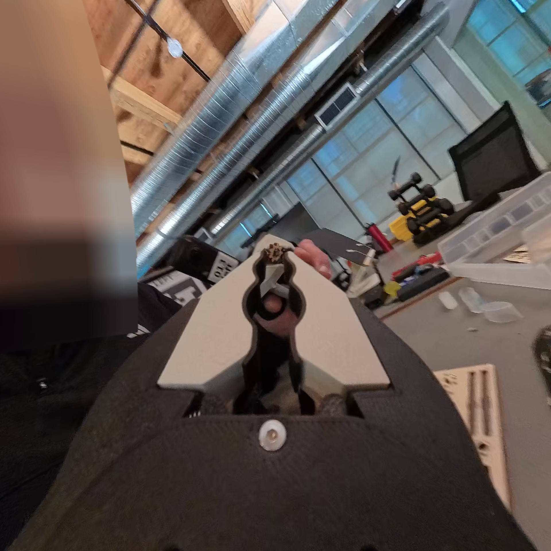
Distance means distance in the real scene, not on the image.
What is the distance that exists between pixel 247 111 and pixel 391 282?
12.627ft

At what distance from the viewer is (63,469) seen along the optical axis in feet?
0.156

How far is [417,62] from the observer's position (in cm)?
409.8

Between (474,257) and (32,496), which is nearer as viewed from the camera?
(32,496)

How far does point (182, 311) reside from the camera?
3.44 inches

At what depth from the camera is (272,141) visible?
4.118 metres

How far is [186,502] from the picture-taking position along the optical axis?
41mm

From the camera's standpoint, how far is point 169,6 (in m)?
2.026

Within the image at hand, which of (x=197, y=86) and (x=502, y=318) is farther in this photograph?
(x=197, y=86)

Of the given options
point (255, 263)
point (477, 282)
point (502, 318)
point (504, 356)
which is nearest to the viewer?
point (255, 263)

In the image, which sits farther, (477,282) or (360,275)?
(360,275)

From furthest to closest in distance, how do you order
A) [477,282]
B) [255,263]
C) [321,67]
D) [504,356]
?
[321,67]
[477,282]
[504,356]
[255,263]

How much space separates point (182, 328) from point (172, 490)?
4.6 cm

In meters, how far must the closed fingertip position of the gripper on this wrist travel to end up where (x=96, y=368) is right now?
0.263

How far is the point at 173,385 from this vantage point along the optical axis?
63mm

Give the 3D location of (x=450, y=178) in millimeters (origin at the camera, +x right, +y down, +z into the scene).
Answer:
(3172, -1754, 4186)

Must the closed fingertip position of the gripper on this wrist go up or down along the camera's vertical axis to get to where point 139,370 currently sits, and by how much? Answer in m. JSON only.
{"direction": "down", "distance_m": 0.042}

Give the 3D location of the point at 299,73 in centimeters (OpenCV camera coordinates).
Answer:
(28.5, -243.0, 278.3)

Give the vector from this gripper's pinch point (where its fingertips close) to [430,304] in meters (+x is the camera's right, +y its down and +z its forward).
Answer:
(0.347, 0.080, 0.367)

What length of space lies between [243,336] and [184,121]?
3215 millimetres

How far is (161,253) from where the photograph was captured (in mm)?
4199

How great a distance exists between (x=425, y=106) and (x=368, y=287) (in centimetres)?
505.2

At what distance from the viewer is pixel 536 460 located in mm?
182

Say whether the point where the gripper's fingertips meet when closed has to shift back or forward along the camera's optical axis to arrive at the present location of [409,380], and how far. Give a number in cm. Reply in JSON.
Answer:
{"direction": "back", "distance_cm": 8.8}

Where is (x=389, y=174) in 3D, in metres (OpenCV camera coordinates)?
(2.248, -2.004, 4.568)

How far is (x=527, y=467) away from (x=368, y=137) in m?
5.496

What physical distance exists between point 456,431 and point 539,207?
2.164 ft
